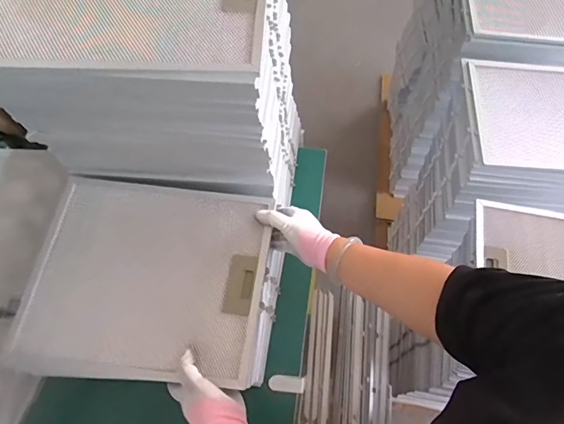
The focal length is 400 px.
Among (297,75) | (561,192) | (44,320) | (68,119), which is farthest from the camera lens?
(297,75)

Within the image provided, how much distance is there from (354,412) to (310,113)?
134.6 cm

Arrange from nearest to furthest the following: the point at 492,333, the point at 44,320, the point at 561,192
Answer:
the point at 492,333, the point at 44,320, the point at 561,192

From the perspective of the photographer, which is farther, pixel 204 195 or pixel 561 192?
pixel 561 192

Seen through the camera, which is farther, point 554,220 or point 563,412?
point 554,220

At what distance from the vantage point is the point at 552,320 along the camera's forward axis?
0.967 ft

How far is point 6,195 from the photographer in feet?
2.562

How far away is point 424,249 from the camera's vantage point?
1144 mm

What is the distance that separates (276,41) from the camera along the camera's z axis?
23.73 inches

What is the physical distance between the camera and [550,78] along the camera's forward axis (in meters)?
0.756

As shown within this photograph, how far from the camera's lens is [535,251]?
24.69 inches

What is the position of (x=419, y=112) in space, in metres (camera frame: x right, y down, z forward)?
(0.442, -0.320, 1.246)

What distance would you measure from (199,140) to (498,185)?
56.6 cm

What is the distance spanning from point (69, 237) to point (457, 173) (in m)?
0.722

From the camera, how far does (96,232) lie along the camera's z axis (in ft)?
2.319

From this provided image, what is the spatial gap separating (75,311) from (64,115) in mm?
296

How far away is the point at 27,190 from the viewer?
0.811 meters

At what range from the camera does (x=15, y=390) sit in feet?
2.385

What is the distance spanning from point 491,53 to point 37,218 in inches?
39.87

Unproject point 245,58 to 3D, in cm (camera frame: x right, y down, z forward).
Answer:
(-3.9, -17.1, 44.5)

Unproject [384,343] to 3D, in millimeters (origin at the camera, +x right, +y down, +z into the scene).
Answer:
(230, 289, 891)

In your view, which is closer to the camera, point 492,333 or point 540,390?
point 540,390

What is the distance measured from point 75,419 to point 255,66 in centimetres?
74.7
